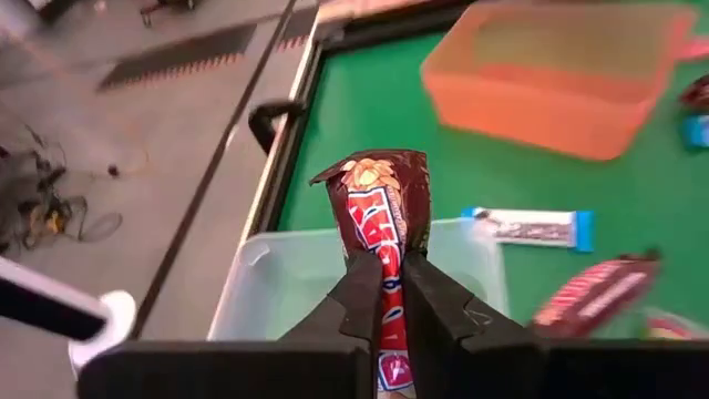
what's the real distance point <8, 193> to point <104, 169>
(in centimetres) around 75.4 cm
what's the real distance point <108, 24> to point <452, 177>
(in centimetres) around 495.9 cm
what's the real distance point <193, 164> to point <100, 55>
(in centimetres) around 249.2 cm
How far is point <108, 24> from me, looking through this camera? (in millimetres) around 3907 mm
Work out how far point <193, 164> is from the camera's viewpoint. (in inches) around 76.6 in
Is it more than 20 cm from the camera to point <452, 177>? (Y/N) Y
